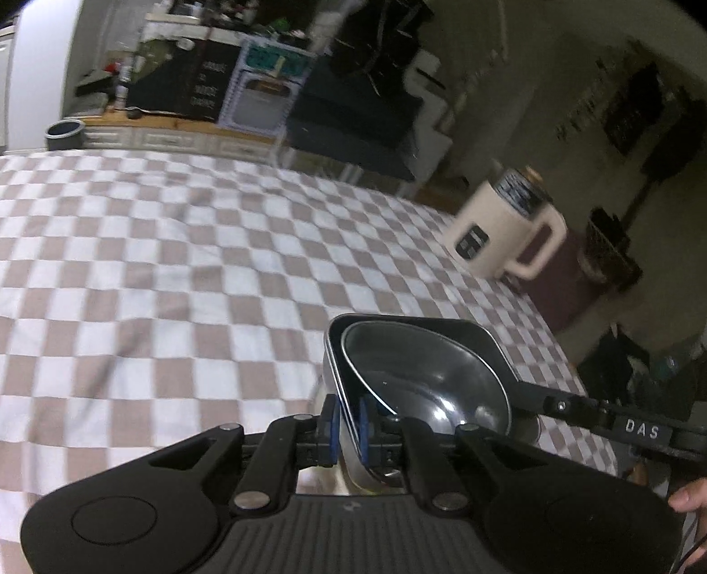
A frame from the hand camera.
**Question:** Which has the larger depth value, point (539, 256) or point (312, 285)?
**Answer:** point (539, 256)

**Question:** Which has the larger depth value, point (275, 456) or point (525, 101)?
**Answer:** point (525, 101)

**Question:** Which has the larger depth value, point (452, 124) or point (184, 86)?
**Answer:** point (452, 124)

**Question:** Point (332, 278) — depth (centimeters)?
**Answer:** 43.5

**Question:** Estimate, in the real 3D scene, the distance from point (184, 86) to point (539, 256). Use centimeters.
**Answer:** 195.4

